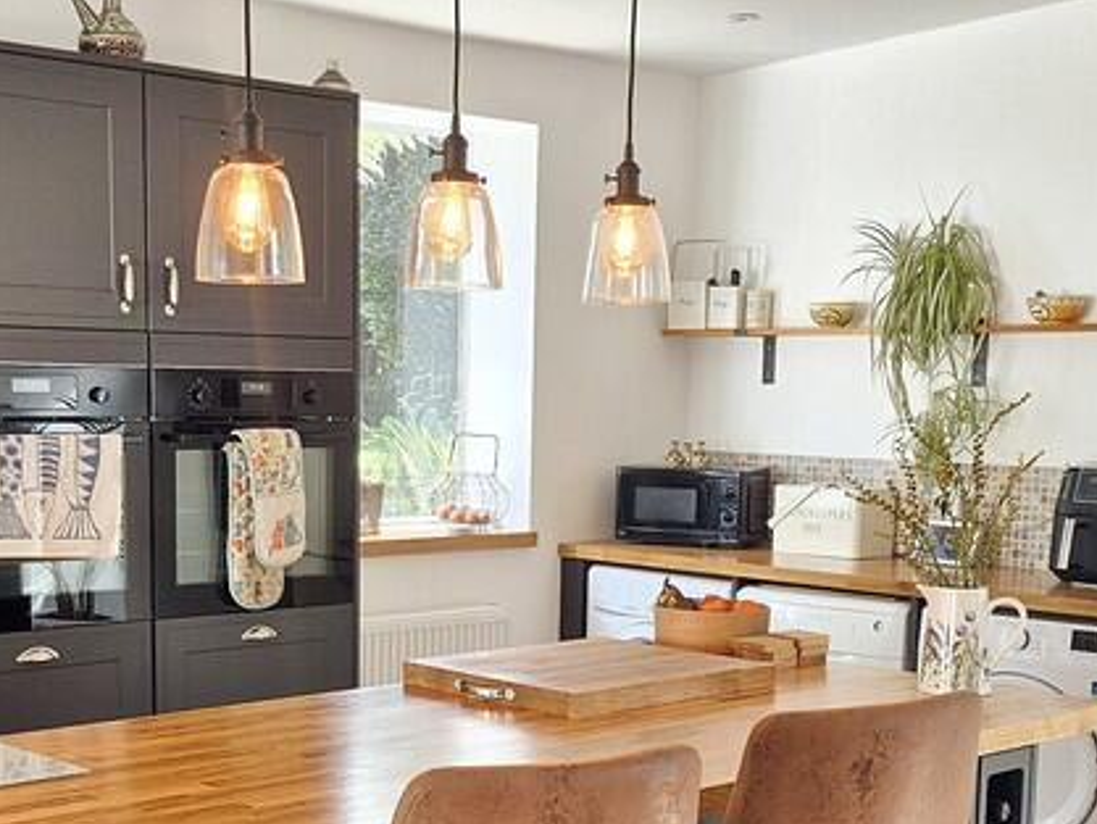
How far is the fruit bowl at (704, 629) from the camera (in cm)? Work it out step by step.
Opposite edges: (652, 625), (770, 628)
Physical size ≈ 23.2 cm
Size in the image = sqrt((770 - 652)^2 + (628 - 625)^2) = 118 px
Focal length ≈ 1790 px
Distance = focal length * physical size / size in the image = 1790 * 23.2 / 118 = 351.9 cm
